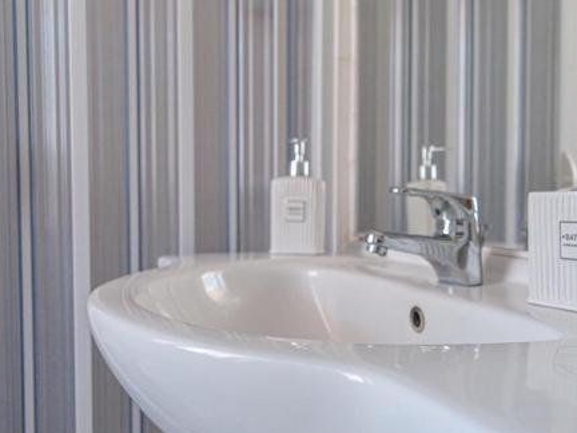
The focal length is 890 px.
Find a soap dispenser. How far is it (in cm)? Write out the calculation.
Location: (298, 207)
Endpoints: (297, 253), (298, 139)
Size in pixels = √((298 − 297)² + (253 − 139)²) = 114 px
True size ≈ 16.9 cm
Distance from the camera = focal length × true size ÷ size in pixels = 890 × 16.9 ÷ 114 = 131.9 cm
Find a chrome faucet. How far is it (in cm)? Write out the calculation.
Location: (445, 239)
Endpoints: (367, 233), (481, 249)
Size in pixels = √((481 − 367)² + (249 − 233)²) = 115 px
True size ≈ 12.9 cm
Distance from the camera = focal length × true size ÷ size in pixels = 890 × 12.9 ÷ 115 = 99.8 cm
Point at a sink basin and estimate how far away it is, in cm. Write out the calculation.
Location: (333, 302)
Endpoints: (132, 290), (557, 334)
Size in pixels = √((557 − 132)² + (334 − 290)²) = 427 px
True size ≈ 52.6 cm
Distance from the camera = focal length × true size ÷ size in pixels = 890 × 52.6 ÷ 427 = 109.6 cm
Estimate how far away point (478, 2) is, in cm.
113.9
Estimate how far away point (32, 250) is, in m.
1.230
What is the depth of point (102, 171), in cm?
127.3
